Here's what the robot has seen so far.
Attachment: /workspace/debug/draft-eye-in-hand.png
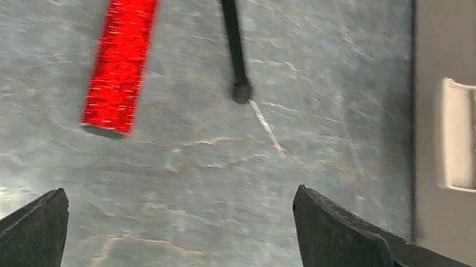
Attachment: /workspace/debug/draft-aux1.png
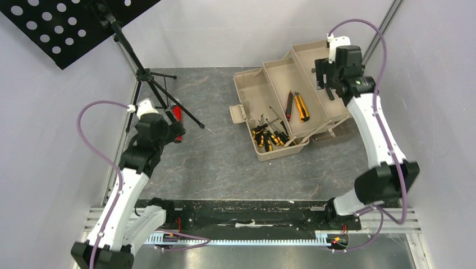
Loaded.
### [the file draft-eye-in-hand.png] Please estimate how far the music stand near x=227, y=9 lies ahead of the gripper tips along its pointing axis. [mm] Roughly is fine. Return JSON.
{"answer_mm": 184}

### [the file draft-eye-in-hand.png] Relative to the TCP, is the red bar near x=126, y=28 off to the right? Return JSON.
{"answer": false}

